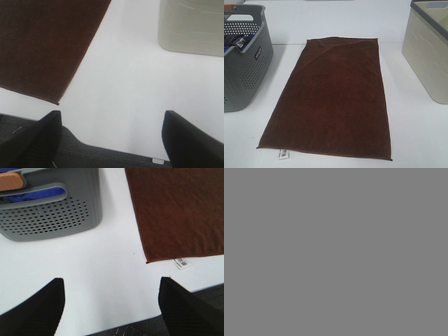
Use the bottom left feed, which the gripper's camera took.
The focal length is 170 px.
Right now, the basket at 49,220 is 0.253 m from the gripper tips.
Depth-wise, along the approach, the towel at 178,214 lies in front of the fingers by 0.319 m.
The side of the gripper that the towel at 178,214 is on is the right.
